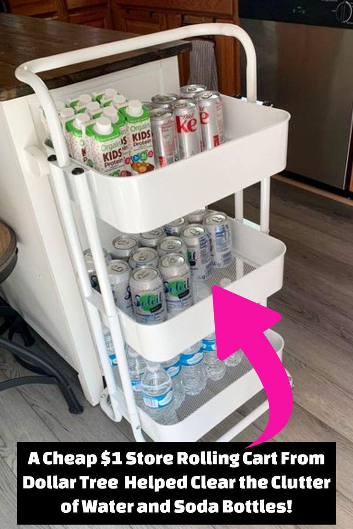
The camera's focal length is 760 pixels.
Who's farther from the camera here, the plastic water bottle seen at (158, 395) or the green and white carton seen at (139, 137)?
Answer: Given the plastic water bottle seen at (158, 395) and the green and white carton seen at (139, 137), the farther one from the lens is the plastic water bottle.
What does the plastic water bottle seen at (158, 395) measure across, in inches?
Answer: In reality, the plastic water bottle seen at (158, 395) is 2.6 in wide.
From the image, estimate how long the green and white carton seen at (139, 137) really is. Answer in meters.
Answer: Physically, the green and white carton seen at (139, 137) is about 0.135 m in length.
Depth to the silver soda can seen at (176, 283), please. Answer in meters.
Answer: From the viewpoint of this photo, the silver soda can seen at (176, 283) is 1.488 m away.
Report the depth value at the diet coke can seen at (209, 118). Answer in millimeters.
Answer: Seen from the camera, the diet coke can seen at (209, 118) lies at a depth of 1441 mm.
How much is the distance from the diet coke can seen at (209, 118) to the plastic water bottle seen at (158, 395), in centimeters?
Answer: In the real scene, the diet coke can seen at (209, 118) and the plastic water bottle seen at (158, 395) are separated by 57.5 cm, point to point.
